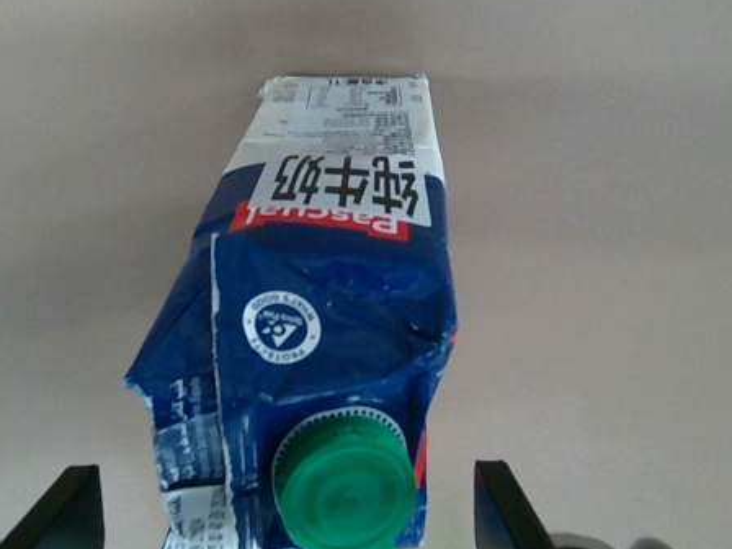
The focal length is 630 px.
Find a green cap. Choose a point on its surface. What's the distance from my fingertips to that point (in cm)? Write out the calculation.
Where the fingertips would meet: pixel (288, 473), depth ≈ 16.4 cm
Green cap: pixel (342, 504), depth ≈ 13.0 cm
Ahead = object depth - fingertip depth = 13.0 - 16.4 = -3.4 cm
Right of the fingertips ≈ 1.3 cm
Down from the fingertips ≈ -0.6 cm
Total distance = sqrt(ahead^2 + right^2 + down^2) = sqrt((-3.4)^2 + 1.3^2 + (-0.6)^2) = 3.7 cm
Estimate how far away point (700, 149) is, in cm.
29.8
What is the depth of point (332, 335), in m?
0.135
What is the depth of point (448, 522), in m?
0.432
